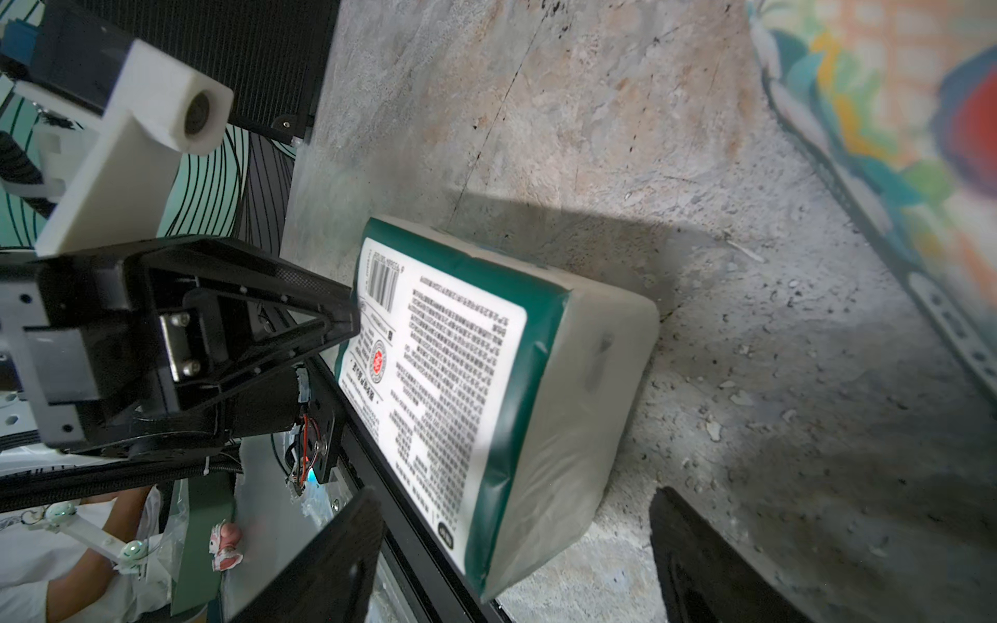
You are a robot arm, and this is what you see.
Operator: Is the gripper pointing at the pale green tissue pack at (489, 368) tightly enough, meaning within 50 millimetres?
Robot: yes
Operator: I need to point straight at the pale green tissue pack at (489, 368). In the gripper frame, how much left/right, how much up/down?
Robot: 6 millimetres left / 27 millimetres up.
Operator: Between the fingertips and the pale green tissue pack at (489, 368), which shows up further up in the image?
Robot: The pale green tissue pack at (489, 368).
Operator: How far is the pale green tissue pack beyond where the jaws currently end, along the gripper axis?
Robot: Approx. 22 millimetres.
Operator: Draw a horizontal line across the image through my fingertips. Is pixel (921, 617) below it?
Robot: Yes.
